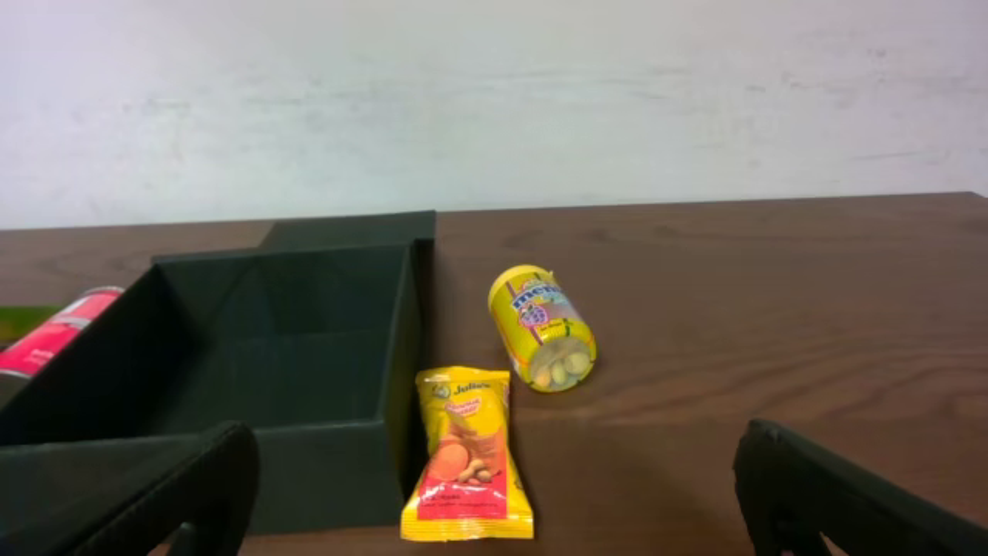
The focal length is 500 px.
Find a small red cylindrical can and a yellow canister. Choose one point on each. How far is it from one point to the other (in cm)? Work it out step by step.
Small red cylindrical can: pixel (25, 357), depth ≈ 30.5 cm
Yellow canister: pixel (547, 334), depth ≈ 31.2 cm
Difference in the image plane ≈ 32.2 cm
Depth difference = 31.2 - 30.5 = 0.7 cm
Distance = √(difference in the image plane² + depth difference²) = √(32.2² + 0.7²) = 32.2 cm
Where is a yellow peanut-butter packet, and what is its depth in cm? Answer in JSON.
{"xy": [468, 504], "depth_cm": 24.9}
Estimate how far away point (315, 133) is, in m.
0.58
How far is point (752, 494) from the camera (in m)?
0.09
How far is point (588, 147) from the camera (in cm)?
57.6
